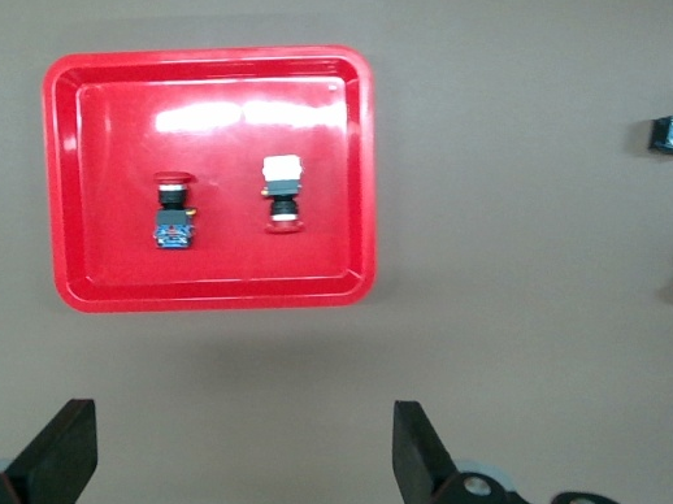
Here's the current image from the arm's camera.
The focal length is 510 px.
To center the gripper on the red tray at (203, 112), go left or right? Left.
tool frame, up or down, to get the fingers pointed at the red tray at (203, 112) Up.
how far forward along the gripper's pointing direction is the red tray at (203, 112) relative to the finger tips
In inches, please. 15.1 in.
